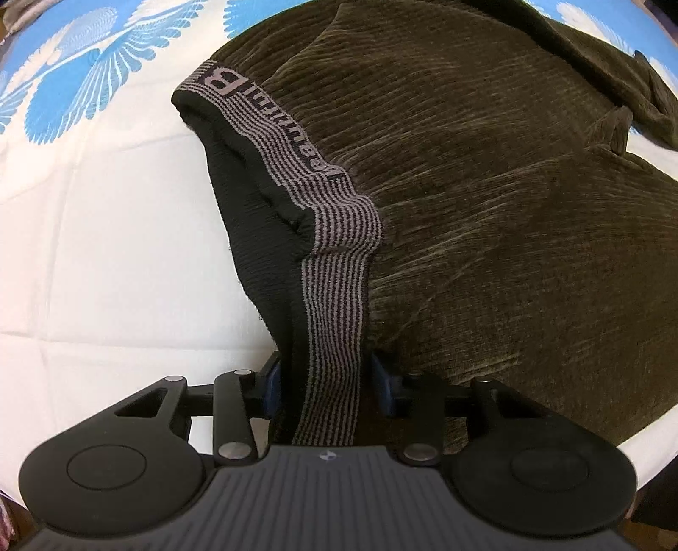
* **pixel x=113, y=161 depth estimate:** 20 cm
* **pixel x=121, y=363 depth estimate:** 18 cm
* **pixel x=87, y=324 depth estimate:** 18 cm
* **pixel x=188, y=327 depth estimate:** 19 cm
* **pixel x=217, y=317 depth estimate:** 19 cm
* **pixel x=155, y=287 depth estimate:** 19 cm
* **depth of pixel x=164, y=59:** 22 cm
